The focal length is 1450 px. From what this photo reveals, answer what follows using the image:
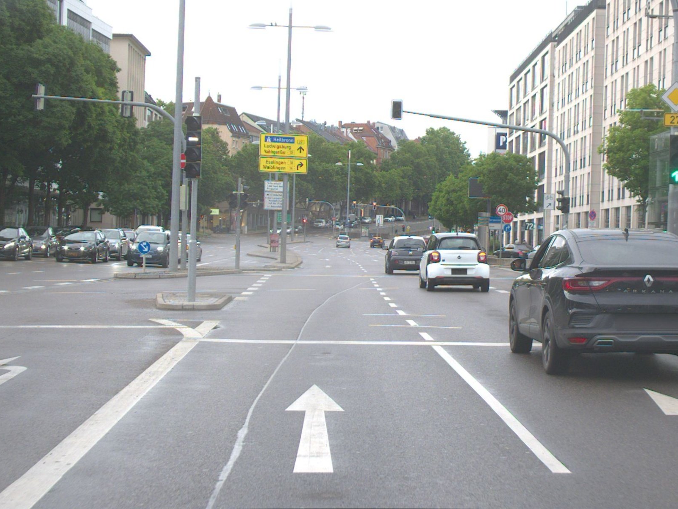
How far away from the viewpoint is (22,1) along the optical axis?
74.3 m

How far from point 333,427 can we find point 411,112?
43489 mm

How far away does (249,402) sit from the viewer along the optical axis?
13078 mm

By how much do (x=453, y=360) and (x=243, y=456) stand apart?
7.23m

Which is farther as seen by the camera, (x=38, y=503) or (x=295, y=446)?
(x=295, y=446)

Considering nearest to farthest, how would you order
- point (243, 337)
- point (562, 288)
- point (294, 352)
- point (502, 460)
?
point (502, 460) < point (562, 288) < point (294, 352) < point (243, 337)

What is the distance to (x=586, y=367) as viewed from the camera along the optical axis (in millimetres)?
14339

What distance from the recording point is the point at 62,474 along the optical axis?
29.9 feet

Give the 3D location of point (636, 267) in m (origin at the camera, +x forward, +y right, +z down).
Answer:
(14.44, 2.96, 0.13)

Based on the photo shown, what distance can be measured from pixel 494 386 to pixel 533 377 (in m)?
1.11

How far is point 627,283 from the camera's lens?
14.2 meters

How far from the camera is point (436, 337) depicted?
20.7m

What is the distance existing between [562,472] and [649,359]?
229 inches

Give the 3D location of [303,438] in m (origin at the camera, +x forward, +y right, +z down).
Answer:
(10.84, -0.27, 1.36)

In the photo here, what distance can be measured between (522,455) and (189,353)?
26.5 feet

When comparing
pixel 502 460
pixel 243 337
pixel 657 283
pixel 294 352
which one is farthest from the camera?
pixel 243 337

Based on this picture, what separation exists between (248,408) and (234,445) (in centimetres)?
220

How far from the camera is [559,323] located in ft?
50.1

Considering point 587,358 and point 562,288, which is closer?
point 587,358

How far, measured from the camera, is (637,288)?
14205 millimetres

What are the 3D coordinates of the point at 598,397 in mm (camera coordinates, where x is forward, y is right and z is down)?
(13701, 2449, 1337)

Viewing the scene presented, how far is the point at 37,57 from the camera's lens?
238ft

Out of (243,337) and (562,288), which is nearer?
(562,288)
